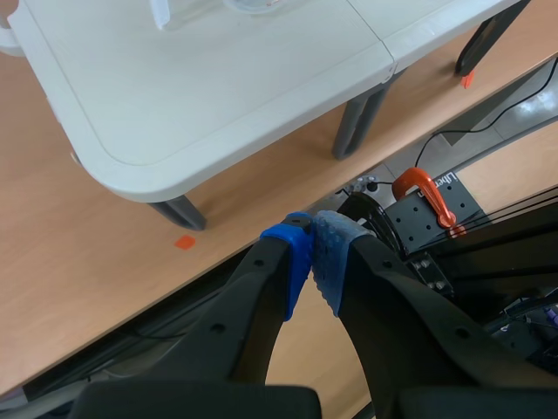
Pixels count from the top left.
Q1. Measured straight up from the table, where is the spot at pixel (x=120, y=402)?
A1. About 43.1 cm.

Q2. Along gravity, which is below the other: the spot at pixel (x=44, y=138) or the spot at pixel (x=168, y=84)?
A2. The spot at pixel (x=44, y=138).

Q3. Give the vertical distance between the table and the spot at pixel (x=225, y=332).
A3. About 40.7 cm.

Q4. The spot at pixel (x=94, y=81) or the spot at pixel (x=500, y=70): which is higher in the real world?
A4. The spot at pixel (x=94, y=81).

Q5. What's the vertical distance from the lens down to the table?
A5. About 48.0 cm.

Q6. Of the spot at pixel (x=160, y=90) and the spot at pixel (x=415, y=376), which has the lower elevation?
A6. The spot at pixel (x=160, y=90).

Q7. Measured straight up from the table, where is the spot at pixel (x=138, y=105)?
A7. About 22.3 cm.

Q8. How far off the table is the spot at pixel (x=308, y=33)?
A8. About 22.3 cm.

